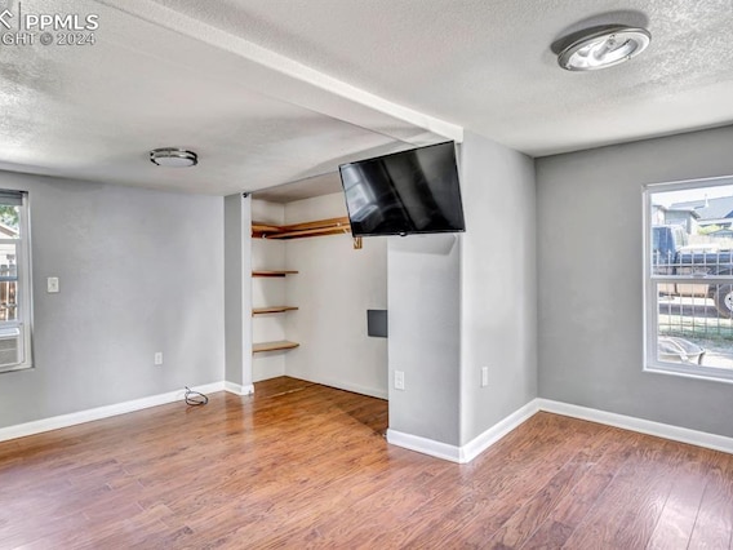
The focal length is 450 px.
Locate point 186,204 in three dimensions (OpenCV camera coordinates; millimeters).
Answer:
(-1892, -738, 4674)

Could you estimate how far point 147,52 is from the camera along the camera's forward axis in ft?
5.33

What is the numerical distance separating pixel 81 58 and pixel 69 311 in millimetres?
2818

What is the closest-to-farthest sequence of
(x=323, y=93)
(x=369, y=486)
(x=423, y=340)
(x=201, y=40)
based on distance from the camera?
(x=201, y=40), (x=323, y=93), (x=369, y=486), (x=423, y=340)

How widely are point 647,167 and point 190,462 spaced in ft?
12.9

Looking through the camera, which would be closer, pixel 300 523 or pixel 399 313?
pixel 300 523

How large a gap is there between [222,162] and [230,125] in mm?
866

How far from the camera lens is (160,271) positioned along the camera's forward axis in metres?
4.48

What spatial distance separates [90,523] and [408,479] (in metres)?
1.77

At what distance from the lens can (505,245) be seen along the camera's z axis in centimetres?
353

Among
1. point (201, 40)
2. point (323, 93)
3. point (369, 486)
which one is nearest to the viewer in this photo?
point (201, 40)

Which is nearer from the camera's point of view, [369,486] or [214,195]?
[369,486]

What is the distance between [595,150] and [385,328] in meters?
2.25

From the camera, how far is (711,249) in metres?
3.28

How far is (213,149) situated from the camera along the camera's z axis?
3112 mm

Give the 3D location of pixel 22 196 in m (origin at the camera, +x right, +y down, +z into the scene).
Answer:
(-2.89, -0.66, 3.69)

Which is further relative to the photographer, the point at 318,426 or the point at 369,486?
the point at 318,426

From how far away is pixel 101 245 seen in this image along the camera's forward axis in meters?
4.06

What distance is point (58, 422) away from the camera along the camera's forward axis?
3.76 meters

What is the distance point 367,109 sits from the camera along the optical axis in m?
2.34

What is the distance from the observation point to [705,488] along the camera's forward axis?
2.65m

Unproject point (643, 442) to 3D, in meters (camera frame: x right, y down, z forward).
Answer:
(1.99, 1.20, 3.33)

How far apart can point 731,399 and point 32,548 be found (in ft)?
13.8
